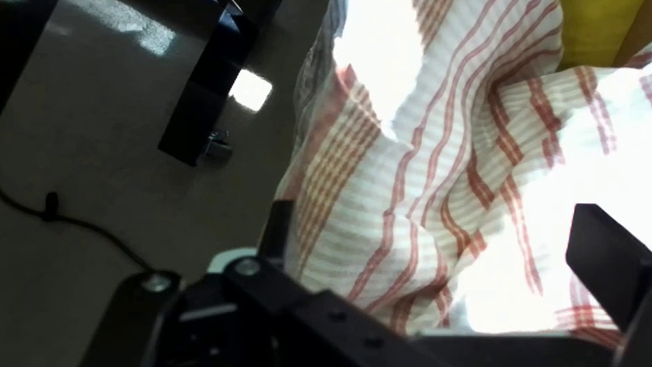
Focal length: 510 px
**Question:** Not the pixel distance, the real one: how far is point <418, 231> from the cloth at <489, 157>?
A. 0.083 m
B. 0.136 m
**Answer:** A. 0.083 m

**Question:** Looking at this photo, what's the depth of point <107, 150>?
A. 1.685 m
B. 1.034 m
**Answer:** B. 1.034 m

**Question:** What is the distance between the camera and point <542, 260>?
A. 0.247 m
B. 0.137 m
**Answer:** A. 0.247 m

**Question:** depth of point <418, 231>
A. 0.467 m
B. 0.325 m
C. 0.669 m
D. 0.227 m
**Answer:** D. 0.227 m

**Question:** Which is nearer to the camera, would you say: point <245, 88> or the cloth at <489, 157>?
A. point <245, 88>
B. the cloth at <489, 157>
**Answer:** B. the cloth at <489, 157>

